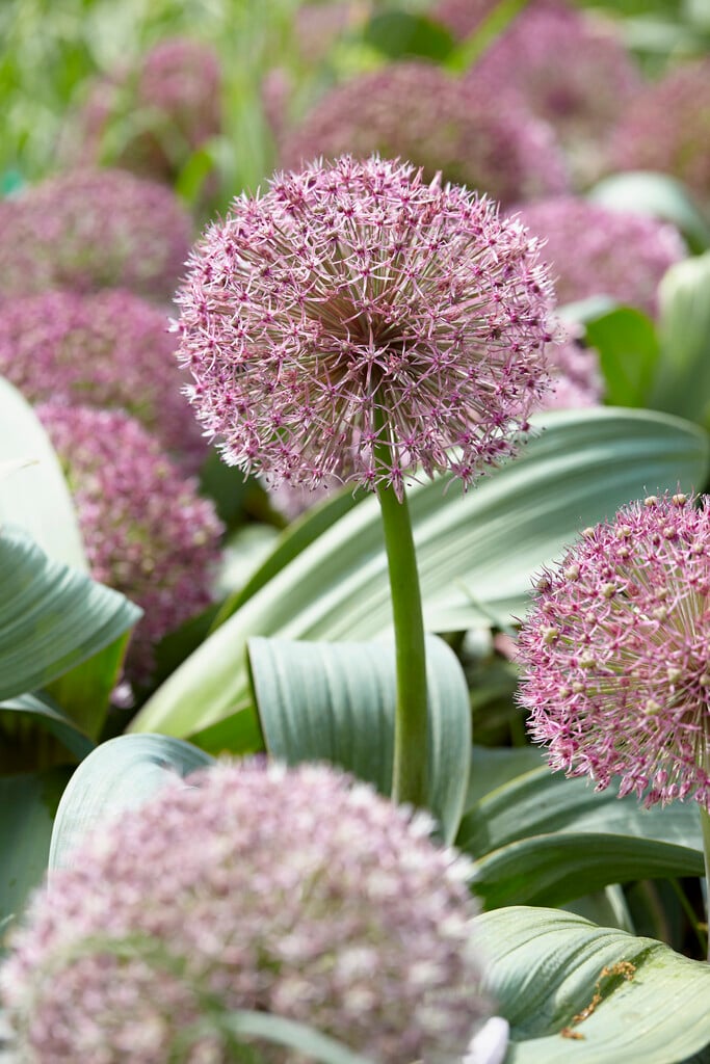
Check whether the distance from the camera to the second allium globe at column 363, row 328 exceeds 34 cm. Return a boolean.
true
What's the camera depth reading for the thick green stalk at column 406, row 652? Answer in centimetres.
58.7 cm
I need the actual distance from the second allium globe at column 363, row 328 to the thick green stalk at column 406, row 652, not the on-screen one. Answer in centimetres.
10.6 cm
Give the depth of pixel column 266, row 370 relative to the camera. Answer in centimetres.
55.7 cm
